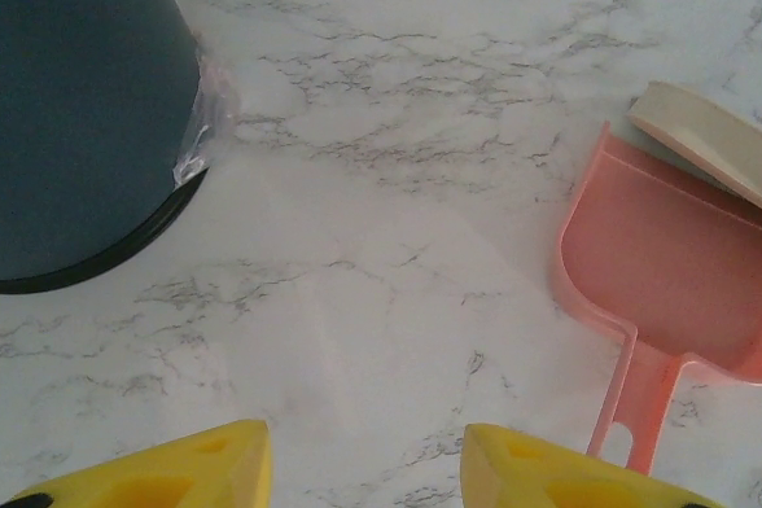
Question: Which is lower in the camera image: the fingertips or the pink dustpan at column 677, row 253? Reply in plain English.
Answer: The fingertips are lower in the camera image.

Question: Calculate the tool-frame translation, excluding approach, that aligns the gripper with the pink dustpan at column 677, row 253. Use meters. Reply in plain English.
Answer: In the gripper frame, pointing the fingers straight at the pink dustpan at column 677, row 253 calls for a shift of 0.182 m to the right and 0.055 m down.

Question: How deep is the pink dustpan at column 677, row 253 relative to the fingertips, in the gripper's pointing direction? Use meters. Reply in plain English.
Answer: The pink dustpan at column 677, row 253 lies ahead of the gripper tips, along the gripper axis, by 0.206 m.

